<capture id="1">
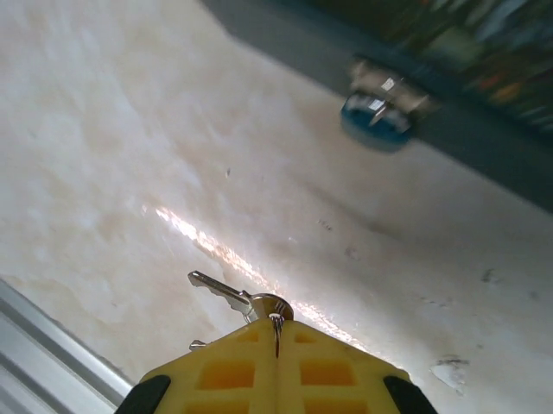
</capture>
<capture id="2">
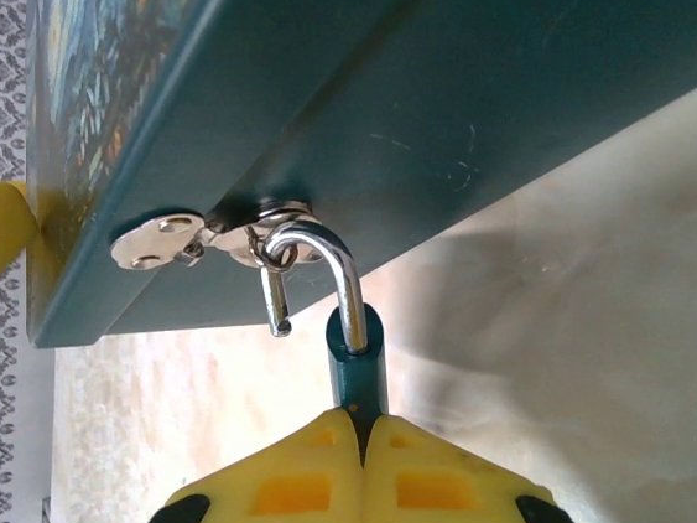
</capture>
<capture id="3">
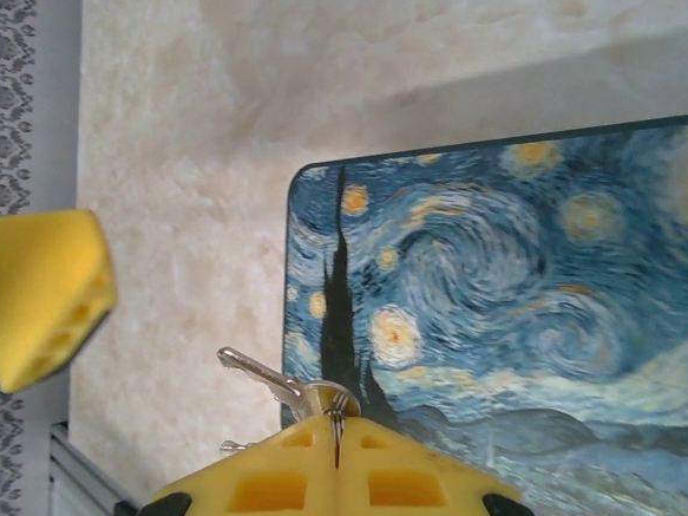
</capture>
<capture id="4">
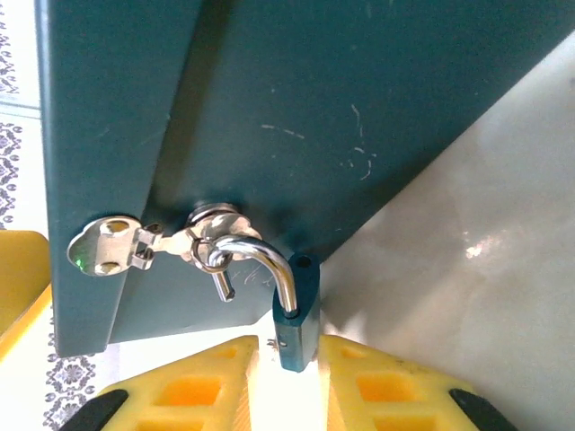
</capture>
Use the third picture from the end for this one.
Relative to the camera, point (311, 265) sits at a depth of 121 mm.
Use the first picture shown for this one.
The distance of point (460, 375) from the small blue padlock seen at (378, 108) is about 115 mm.
